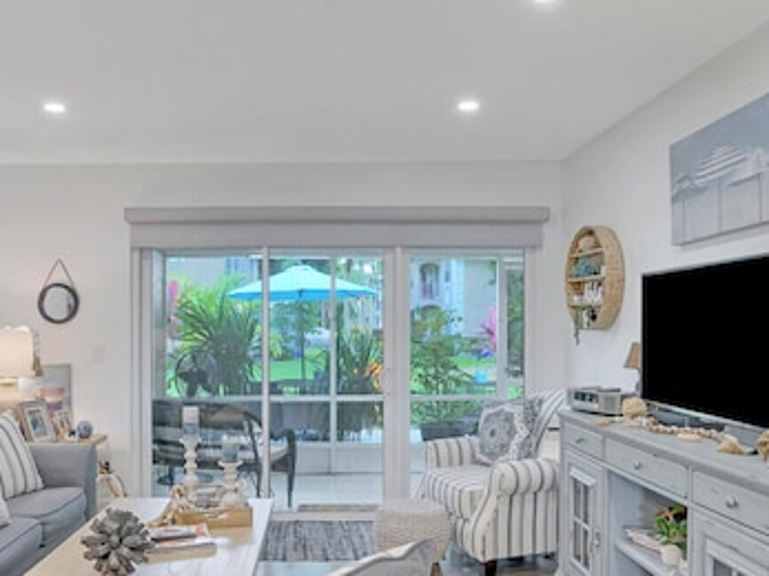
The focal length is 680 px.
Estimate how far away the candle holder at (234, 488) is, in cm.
302.6
